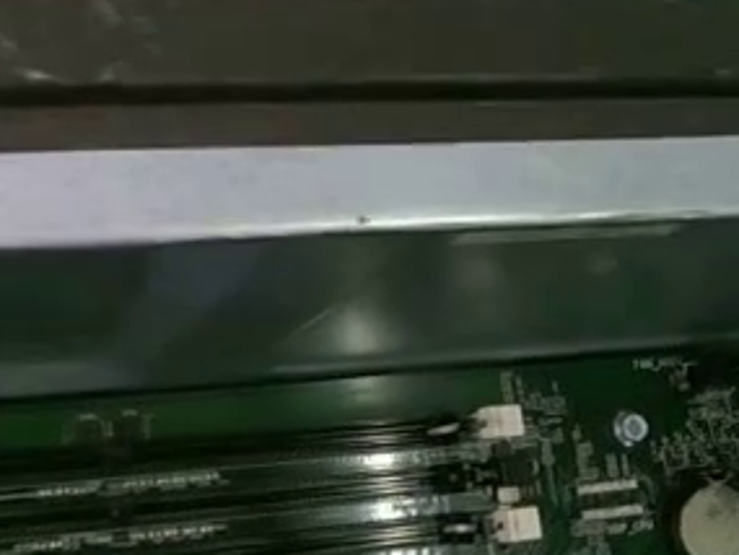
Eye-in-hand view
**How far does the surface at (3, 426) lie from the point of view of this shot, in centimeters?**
roughly 19.9cm

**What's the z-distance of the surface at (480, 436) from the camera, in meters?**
roughly 0.220m

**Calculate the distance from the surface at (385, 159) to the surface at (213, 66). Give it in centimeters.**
roughly 1.4cm

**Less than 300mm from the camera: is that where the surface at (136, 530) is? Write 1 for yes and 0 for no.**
1

